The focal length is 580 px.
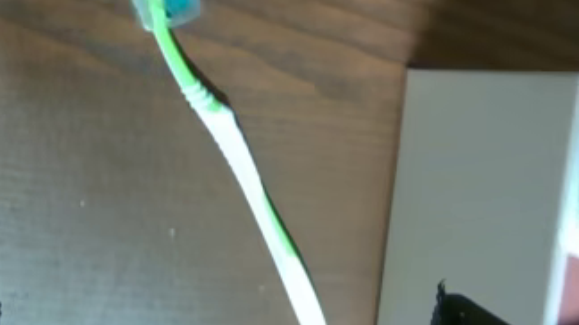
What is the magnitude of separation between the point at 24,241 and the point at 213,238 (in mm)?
74

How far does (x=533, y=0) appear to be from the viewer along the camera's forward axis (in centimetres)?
28.1

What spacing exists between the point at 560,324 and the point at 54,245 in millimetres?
248

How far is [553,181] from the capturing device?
186 mm

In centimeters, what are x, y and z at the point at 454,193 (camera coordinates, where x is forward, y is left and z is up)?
(22.6, -6.0, -1.1)

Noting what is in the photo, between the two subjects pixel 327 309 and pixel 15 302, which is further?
pixel 327 309

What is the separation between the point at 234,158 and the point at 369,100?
0.065m

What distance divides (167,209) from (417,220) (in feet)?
0.331

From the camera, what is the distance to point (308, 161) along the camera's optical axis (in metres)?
0.249

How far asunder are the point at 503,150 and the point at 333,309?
0.343 ft

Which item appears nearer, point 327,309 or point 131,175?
point 131,175

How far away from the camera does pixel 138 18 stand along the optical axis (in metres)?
0.210

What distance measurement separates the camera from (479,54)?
0.274 metres

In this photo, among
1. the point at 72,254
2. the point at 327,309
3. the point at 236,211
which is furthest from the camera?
the point at 327,309

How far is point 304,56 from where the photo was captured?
241 mm

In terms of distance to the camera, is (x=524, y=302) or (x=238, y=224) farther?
(x=238, y=224)

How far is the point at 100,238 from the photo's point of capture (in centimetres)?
21.9

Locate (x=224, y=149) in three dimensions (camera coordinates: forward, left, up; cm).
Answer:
(23.0, 2.7, 0.5)

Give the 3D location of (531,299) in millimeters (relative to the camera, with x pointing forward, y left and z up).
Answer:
(191, -72, -41)

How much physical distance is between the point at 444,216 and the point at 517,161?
4.1 cm

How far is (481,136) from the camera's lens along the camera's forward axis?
21.5 centimetres

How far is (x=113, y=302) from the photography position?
225 millimetres

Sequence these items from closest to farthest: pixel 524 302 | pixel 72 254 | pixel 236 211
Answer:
pixel 524 302, pixel 72 254, pixel 236 211
